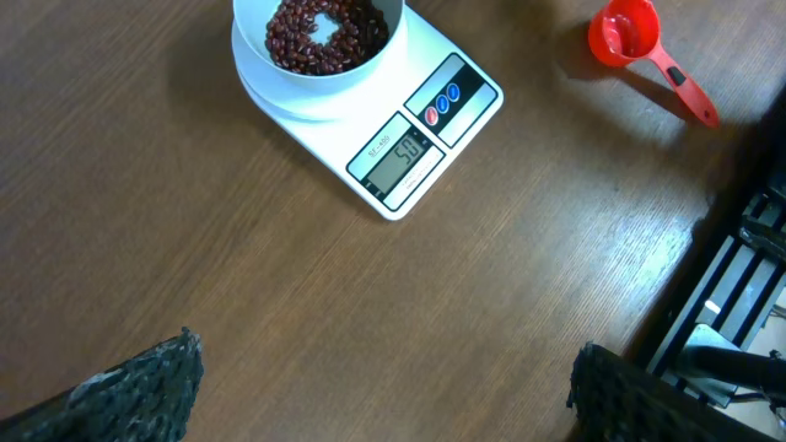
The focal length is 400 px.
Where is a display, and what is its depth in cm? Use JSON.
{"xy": [408, 151], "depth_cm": 33.3}
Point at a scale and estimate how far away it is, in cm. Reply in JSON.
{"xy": [386, 129], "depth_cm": 33.2}
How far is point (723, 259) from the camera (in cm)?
33.5
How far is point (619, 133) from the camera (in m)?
0.365
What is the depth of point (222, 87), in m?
0.355
